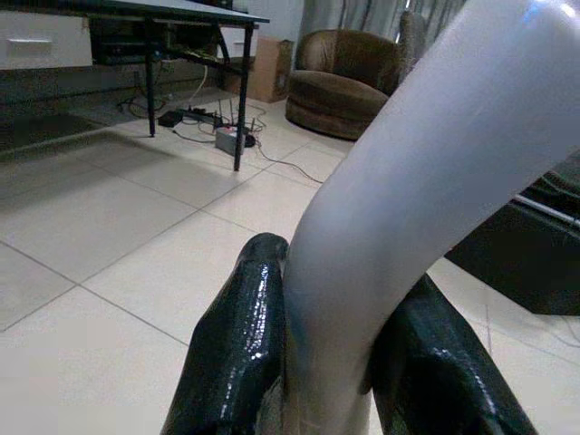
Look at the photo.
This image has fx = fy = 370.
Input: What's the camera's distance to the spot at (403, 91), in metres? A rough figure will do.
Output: Approx. 0.06 metres.
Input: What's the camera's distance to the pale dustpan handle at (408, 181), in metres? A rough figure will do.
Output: Approx. 0.06 metres.
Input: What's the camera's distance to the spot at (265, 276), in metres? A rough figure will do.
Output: Approx. 0.06 metres.
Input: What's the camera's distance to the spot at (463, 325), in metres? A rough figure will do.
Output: Approx. 0.06 metres.
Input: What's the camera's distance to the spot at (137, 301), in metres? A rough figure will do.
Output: Approx. 0.90 metres.
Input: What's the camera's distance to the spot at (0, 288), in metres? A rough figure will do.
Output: Approx. 0.87 metres.
